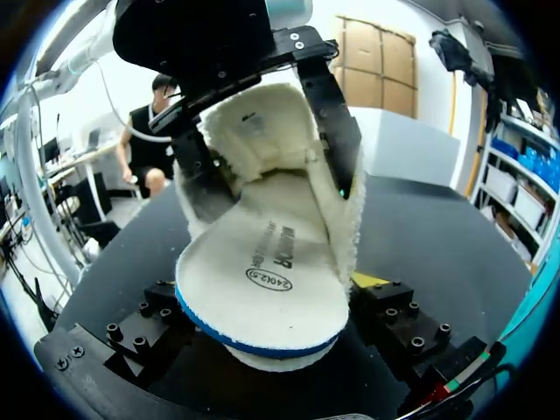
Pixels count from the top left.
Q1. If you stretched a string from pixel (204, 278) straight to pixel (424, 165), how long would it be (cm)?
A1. About 47.8 centimetres.

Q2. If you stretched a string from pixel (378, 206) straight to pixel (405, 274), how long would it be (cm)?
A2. About 12.5 centimetres.

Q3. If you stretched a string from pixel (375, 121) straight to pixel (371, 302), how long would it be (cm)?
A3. About 36.6 centimetres.

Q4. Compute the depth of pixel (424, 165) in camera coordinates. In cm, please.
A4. About 33.6 centimetres.

